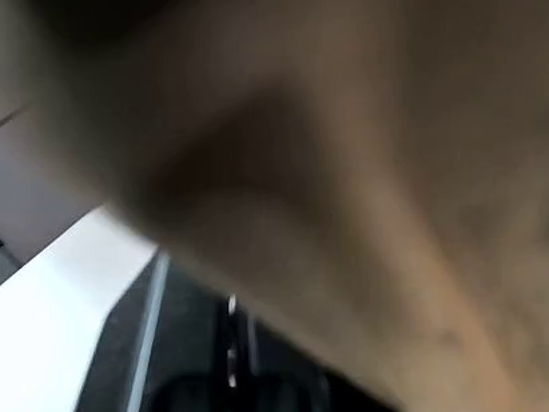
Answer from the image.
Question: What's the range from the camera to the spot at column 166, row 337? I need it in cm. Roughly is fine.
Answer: 6 centimetres

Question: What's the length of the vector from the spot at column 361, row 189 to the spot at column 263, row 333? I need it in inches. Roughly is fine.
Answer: 1 inch

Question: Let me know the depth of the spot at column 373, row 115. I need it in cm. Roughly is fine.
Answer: 6 centimetres

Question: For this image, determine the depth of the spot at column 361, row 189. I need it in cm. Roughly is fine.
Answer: 6 centimetres

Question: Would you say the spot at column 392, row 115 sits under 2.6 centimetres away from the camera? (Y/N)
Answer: N

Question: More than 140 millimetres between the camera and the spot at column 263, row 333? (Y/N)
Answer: N

